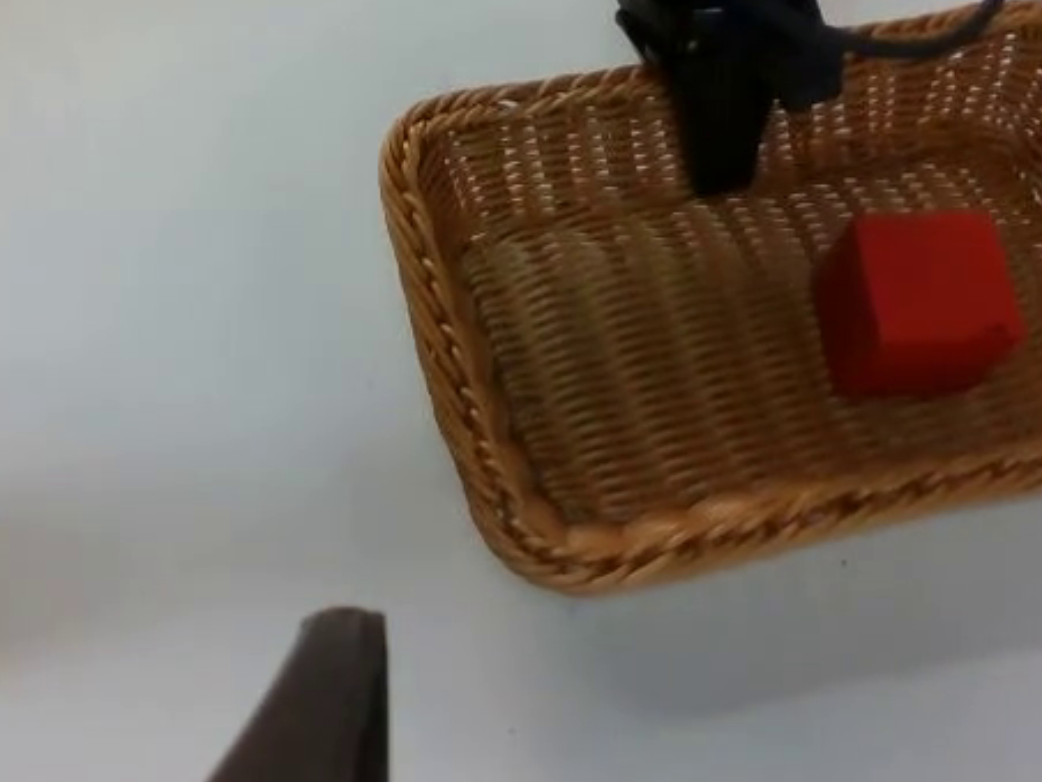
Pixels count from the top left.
What would you say the width of the cube at 916,303 is (cm)?
6.9
What's the length of the vector from the basket at 439,307 to the cube at 916,303 (cm)?
16.1
Let me know the depth of the cube at 916,303. (in cm)
47.8
depth from camera for the basket at 439,307
(in cm)
47.0
